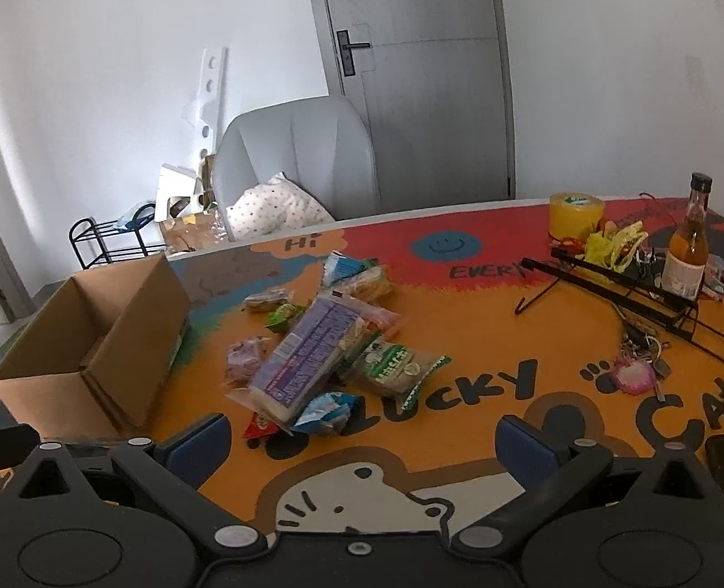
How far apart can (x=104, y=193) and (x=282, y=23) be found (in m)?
1.402

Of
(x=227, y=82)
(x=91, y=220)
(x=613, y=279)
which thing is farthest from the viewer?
(x=91, y=220)

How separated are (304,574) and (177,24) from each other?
2.283 metres

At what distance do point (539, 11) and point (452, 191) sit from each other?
1.061m

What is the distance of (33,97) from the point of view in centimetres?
172.9

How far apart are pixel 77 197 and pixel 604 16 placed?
2.733 meters

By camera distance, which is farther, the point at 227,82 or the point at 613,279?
the point at 227,82

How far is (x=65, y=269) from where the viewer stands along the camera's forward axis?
7.819 feet

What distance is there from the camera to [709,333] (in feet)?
1.060

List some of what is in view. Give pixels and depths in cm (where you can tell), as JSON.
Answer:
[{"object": "yellow tape roll", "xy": [574, 217], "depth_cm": 48.8}, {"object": "brown bottle", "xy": [688, 239], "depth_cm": 34.5}, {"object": "green packet", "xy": [396, 367], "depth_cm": 34.2}, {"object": "black wire rack", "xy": [627, 289]}, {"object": "long purple packet", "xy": [306, 356], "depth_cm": 33.0}]

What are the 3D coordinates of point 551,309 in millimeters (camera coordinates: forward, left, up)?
(404, -197, -14)

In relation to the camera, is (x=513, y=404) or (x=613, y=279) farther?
(x=613, y=279)

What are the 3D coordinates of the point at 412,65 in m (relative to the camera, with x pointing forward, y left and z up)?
(1.761, -0.239, 1.085)

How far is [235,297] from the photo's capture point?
0.529 m

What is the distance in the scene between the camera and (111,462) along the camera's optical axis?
0.250 feet

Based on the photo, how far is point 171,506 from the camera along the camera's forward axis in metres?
0.060

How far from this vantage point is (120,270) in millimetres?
444

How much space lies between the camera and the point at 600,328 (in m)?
0.366
